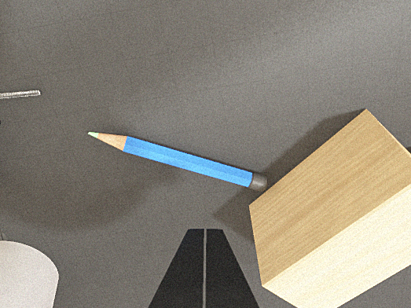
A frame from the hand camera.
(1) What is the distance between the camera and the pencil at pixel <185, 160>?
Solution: 0.204m
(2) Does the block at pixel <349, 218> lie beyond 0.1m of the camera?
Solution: yes
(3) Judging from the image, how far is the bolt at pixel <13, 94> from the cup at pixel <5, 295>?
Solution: 0.119m
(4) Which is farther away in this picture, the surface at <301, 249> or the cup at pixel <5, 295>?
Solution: the cup at pixel <5, 295>
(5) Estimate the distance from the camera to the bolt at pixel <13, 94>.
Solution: 0.189m
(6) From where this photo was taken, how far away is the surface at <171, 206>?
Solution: 0.234m
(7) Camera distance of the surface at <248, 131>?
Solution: 0.205m
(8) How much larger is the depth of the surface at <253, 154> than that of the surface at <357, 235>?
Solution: 0.053m
